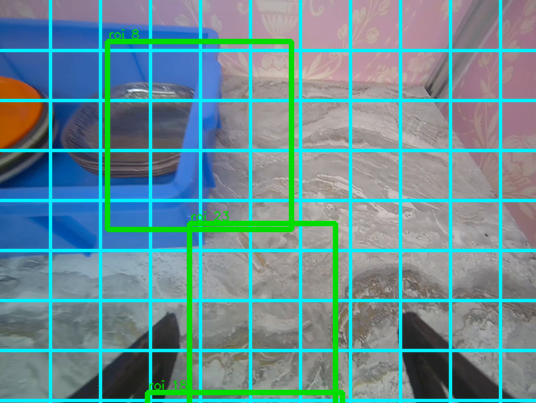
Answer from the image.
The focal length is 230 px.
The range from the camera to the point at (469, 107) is 373 mm.
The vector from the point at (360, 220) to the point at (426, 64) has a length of 375 mm.
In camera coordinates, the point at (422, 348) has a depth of 73 mm.
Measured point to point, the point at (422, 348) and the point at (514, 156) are 400 mm apart.
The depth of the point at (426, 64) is 410 mm.
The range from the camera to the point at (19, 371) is 183 mm.
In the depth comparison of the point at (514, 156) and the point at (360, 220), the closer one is the point at (360, 220).
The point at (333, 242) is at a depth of 237 mm.
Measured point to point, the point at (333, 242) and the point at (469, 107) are 379 mm apart.
